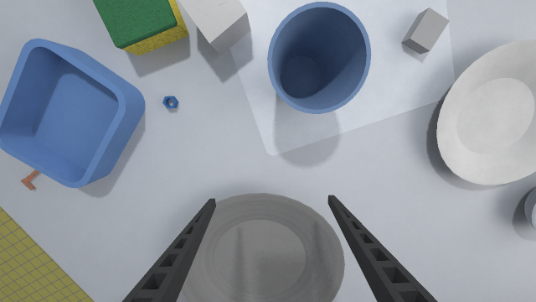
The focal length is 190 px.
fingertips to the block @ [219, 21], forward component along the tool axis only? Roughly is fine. approx. 0.07 m
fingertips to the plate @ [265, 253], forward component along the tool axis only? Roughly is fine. approx. 0.08 m
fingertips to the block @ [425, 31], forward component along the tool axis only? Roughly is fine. approx. 0.09 m
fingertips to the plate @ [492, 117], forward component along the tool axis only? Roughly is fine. approx. 0.10 m
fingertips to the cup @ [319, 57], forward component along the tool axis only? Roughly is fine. approx. 0.09 m
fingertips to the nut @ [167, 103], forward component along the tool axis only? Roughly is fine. approx. 0.10 m
